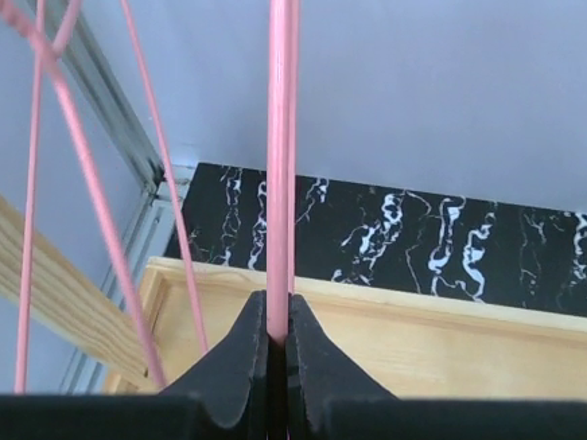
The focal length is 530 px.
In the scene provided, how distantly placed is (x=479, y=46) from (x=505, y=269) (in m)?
0.27

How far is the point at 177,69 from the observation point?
577 millimetres

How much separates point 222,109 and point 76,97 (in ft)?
0.54

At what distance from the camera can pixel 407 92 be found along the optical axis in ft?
1.75

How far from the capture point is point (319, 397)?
78 millimetres

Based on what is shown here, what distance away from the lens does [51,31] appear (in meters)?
0.52

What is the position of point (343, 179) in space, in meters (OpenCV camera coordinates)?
(0.066, -0.053, 0.695)

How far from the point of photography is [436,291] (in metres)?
0.60

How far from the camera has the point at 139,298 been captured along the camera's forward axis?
0.57 m

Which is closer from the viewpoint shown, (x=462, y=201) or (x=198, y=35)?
(x=198, y=35)

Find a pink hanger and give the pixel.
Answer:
[284,113]

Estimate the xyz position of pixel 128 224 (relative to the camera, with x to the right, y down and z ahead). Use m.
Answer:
(-0.225, 0.006, 0.715)

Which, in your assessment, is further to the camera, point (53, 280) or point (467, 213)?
point (467, 213)

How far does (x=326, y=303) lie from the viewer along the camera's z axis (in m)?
0.58

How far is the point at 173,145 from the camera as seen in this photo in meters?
0.71

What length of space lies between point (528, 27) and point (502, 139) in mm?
144

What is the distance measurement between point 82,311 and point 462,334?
38.8 cm
